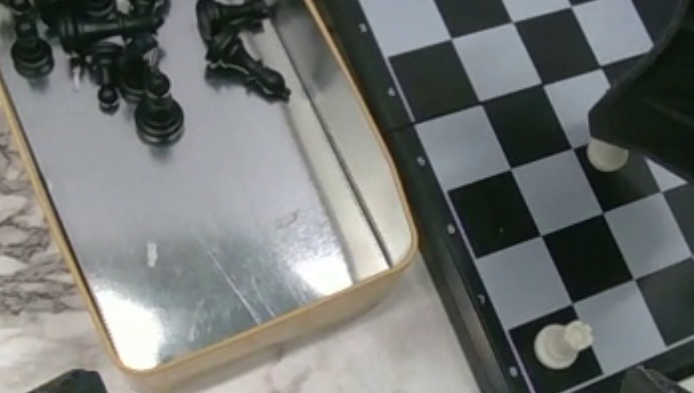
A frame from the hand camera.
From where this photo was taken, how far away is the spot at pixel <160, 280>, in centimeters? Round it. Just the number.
34
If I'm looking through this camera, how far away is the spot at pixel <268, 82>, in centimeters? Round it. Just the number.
37
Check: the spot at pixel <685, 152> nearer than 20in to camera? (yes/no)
Yes
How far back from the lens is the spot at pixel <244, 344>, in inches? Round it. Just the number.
12
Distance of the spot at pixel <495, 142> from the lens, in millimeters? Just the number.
373
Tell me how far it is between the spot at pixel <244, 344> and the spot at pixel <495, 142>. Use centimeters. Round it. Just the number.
14
